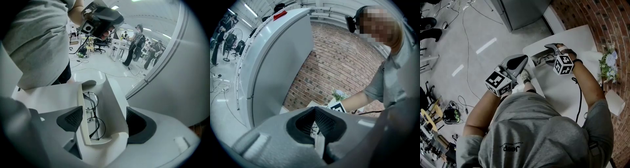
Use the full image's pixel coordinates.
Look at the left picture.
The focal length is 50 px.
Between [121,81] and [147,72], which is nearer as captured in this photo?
[121,81]

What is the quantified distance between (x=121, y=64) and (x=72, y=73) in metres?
1.736

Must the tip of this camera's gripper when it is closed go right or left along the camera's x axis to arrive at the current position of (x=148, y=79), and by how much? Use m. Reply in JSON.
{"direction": "right", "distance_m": 0.358}

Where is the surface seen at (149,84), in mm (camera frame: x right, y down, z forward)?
(365, 16, 321)

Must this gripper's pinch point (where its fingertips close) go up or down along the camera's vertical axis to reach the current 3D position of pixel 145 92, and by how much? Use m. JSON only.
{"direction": "down", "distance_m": 0.031}

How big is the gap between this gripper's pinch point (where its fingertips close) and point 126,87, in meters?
1.225

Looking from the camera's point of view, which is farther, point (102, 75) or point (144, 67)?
point (144, 67)

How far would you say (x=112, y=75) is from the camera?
135.5 centimetres

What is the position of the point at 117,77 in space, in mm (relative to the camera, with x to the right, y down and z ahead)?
(331, -136, 1337)

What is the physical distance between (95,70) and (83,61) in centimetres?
64.0

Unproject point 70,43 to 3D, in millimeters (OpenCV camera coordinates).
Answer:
(-2708, -3093, 2821)

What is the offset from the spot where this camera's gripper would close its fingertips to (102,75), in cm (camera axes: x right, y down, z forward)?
(-6.6, -23.5, 118.4)

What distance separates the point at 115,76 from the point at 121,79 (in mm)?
161

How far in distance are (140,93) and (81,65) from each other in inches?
64.57

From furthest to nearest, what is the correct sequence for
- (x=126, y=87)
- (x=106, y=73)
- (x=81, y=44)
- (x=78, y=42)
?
(x=78, y=42) > (x=81, y=44) > (x=106, y=73) > (x=126, y=87)

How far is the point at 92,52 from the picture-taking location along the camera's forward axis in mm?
2183

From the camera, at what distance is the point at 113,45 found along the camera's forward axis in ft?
5.849

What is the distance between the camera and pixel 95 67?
1.467 m

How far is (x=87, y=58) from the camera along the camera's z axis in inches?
67.79

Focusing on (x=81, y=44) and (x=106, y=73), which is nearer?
(x=106, y=73)

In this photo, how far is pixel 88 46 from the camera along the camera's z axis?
192.2 cm

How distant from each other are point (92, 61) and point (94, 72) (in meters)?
0.576

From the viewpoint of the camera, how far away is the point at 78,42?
128.86 inches

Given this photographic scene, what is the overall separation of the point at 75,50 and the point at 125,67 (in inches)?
107.83

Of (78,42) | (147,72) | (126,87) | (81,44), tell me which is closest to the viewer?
(126,87)

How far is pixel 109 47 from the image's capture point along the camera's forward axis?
318.1 cm

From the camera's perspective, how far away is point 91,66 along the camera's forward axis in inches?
57.23
